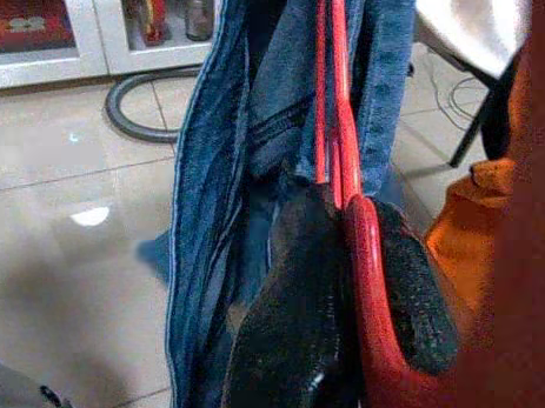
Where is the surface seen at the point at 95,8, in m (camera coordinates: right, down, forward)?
(-0.416, -0.460, 1.123)

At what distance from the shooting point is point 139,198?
1046 mm

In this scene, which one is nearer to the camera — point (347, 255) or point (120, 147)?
point (347, 255)

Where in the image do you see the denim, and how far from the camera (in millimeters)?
(213, 136), 197 millimeters

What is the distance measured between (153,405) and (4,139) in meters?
0.719

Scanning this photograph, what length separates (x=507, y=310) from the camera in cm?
5.2

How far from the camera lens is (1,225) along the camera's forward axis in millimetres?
990

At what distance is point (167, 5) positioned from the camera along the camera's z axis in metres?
1.238

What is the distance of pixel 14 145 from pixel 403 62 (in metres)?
1.160

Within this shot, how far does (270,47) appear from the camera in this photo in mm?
183

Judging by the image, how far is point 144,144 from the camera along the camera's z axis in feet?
3.761

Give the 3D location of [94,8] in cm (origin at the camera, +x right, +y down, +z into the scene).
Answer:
(-41.8, -46.0, 112.2)

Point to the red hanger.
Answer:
(340, 78)

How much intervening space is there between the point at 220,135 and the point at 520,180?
0.515 feet

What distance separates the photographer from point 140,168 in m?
1.097

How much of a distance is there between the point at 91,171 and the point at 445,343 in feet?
3.665

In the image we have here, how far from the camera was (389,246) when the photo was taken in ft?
0.225

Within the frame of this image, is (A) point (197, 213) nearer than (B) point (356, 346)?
No

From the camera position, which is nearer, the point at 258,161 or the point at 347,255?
the point at 347,255
